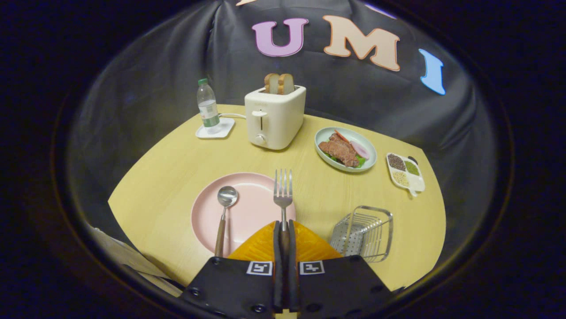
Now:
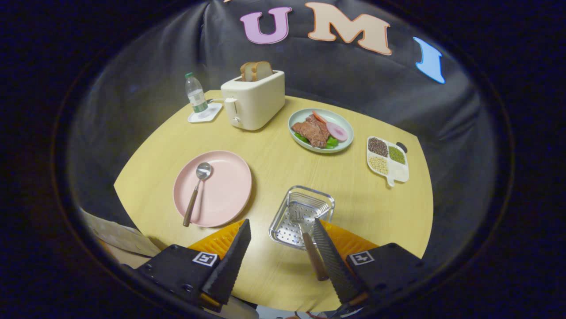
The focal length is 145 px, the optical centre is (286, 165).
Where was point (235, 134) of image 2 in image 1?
[257, 154]
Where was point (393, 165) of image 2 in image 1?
[411, 178]
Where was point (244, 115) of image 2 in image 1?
[271, 132]
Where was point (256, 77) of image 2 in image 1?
[282, 90]
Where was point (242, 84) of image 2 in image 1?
[271, 97]
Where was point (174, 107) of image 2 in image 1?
[177, 119]
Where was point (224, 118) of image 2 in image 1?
[240, 135]
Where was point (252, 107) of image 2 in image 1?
[282, 123]
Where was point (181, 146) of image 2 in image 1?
[191, 164]
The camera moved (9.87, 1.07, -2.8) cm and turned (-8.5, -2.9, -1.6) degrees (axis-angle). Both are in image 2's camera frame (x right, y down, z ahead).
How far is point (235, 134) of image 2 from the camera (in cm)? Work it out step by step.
Match in image 1: (257, 154)
Lens distortion: too large to triangulate
Depth ≈ 42.7 cm
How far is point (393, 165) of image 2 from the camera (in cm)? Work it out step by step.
Match in image 1: (411, 178)
Lens distortion: too large to triangulate
Depth ≈ 33.9 cm
